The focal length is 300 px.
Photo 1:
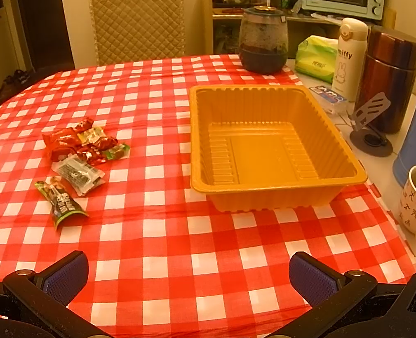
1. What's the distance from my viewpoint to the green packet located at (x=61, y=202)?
It's roughly 381 millimetres from the lens.
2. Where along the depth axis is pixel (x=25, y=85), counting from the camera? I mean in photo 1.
Somewhere near 2683 millimetres.
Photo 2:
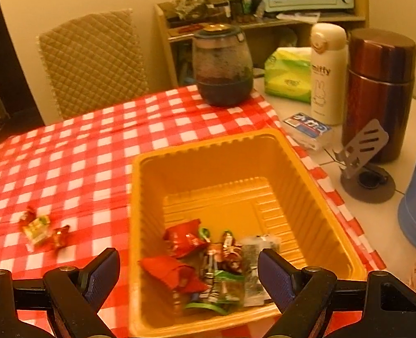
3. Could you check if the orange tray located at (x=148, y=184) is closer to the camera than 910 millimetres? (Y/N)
Y
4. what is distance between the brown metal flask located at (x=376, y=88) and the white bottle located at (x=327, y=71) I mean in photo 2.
119 millimetres
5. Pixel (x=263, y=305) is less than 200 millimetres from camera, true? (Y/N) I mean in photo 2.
N
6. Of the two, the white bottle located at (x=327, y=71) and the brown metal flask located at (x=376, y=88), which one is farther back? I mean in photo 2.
The white bottle is the farther one.
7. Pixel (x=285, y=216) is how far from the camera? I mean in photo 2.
Depth: 391 millimetres.
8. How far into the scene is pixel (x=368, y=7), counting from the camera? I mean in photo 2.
1094 millimetres or so.
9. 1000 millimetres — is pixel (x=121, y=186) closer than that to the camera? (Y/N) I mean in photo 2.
Y
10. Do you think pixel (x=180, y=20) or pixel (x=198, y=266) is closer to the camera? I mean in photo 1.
Closer: pixel (x=198, y=266)
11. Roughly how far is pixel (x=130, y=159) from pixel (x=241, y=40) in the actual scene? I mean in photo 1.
roughly 449 millimetres
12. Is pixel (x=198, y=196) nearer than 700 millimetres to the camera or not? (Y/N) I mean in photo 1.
Y
